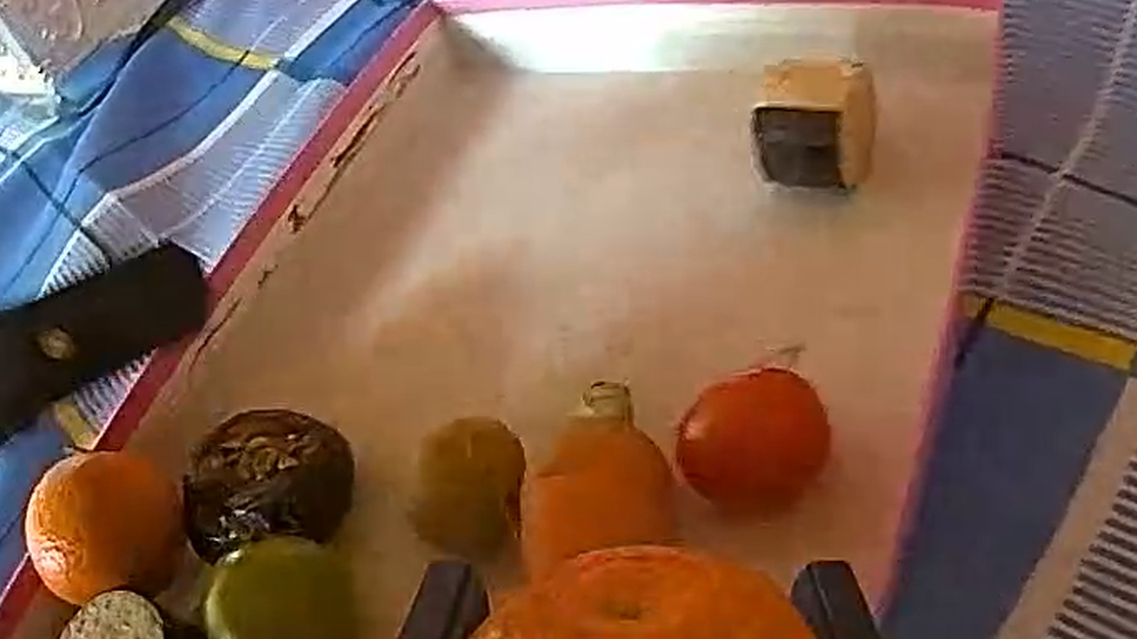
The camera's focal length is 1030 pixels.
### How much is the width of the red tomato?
roughly 1.1 in

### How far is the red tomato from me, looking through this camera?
roughly 7.5 in

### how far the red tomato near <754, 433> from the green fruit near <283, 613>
roughly 3.9 in

